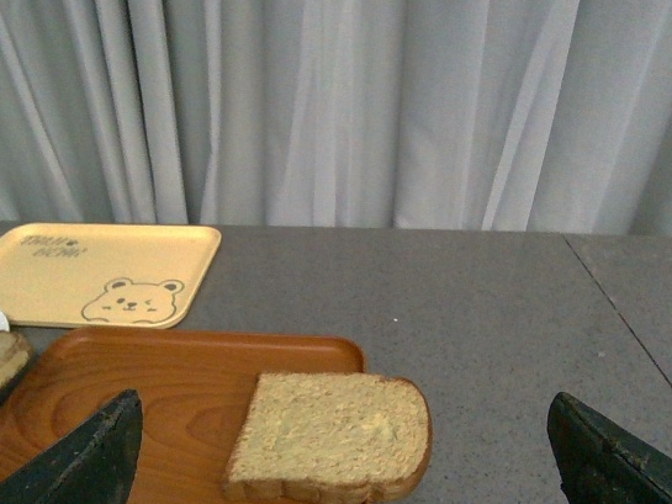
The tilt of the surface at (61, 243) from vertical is 90°.
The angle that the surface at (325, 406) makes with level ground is 5°.
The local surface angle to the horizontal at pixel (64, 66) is 89°.
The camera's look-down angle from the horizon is 29°.
